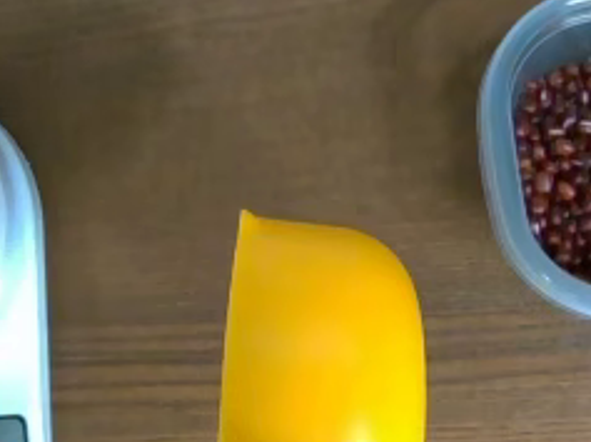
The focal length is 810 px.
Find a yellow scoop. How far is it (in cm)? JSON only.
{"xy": [322, 375], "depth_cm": 11.1}
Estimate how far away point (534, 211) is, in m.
0.292
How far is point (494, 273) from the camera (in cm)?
34.0
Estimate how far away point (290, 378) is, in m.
0.111
